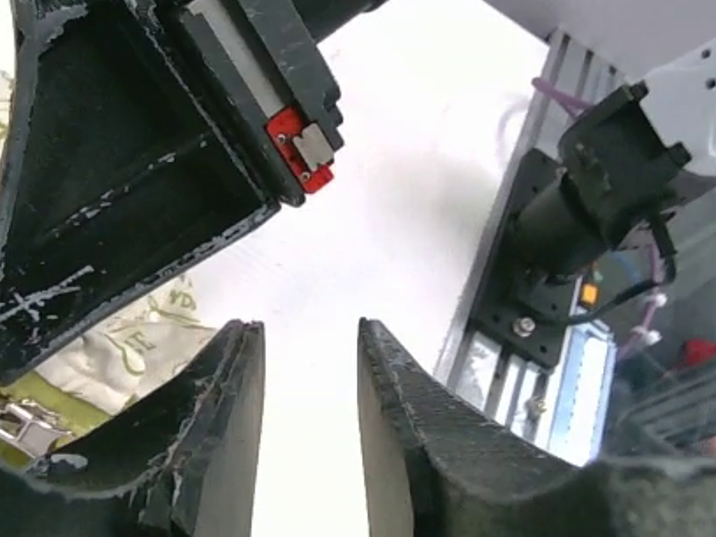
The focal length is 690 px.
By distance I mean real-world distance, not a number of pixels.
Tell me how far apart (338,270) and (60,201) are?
0.300 m

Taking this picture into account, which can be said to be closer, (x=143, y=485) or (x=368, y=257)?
(x=143, y=485)

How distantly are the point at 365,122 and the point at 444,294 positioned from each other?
0.148m

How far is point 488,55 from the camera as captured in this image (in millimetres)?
644

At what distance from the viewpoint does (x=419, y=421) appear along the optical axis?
0.297ft

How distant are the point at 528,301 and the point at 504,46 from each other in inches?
11.35

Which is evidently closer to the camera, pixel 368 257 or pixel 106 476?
pixel 106 476

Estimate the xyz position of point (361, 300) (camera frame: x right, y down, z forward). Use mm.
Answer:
(2, 20, 445)

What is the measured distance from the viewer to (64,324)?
0.163 meters

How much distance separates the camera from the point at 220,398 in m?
0.098

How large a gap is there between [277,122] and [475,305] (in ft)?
1.141

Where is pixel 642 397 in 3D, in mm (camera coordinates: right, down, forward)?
(206, 93, 516)

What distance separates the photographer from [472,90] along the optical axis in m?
0.607

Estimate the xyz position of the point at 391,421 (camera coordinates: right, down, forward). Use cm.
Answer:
(0.4, 2.0, 9.1)

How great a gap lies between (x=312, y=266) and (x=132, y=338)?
0.143 m

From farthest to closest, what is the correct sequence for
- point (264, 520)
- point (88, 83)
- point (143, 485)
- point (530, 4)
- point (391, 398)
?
1. point (530, 4)
2. point (264, 520)
3. point (88, 83)
4. point (391, 398)
5. point (143, 485)

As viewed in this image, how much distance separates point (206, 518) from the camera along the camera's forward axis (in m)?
0.078

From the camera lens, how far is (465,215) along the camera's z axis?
0.526 m

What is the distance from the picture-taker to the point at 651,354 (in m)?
0.542

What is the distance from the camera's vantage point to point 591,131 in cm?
43.7

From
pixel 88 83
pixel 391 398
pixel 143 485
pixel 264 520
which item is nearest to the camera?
pixel 143 485

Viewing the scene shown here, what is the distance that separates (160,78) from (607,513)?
0.142m

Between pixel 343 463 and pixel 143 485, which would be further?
pixel 343 463
